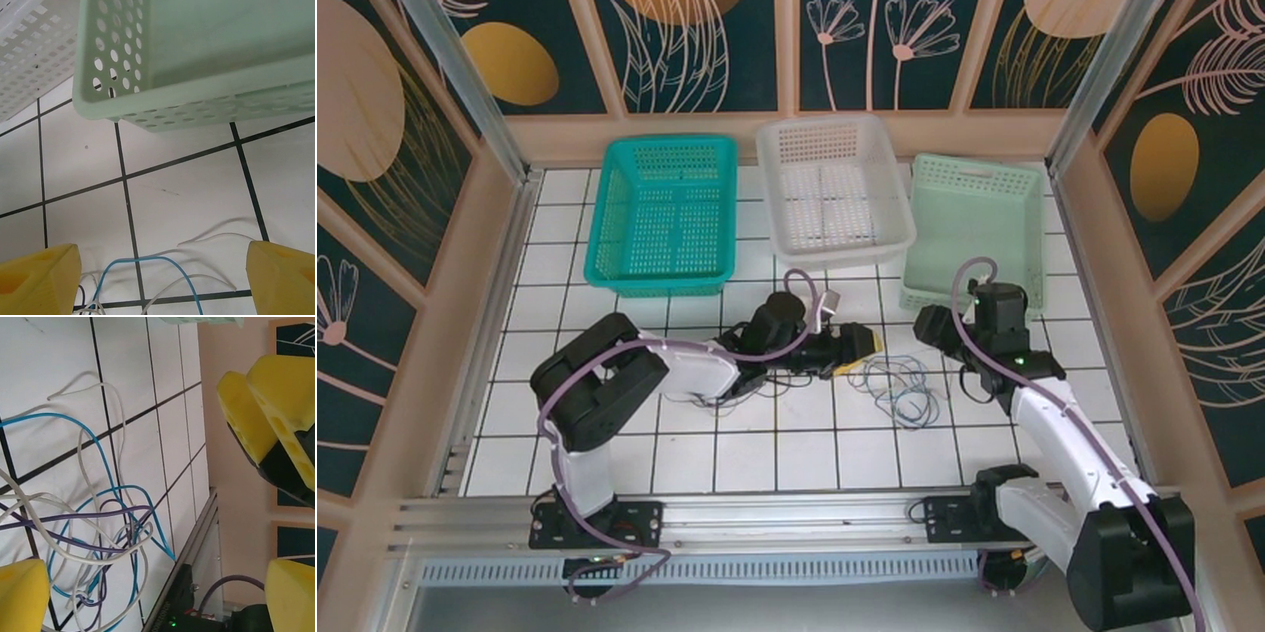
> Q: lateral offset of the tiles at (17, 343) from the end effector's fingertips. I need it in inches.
Roughly 2.8 inches to the left.
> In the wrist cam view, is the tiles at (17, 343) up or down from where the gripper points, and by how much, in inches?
2.1 inches up in the tool frame.
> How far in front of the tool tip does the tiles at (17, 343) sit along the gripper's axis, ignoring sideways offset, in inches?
About 4.1 inches along the axis.
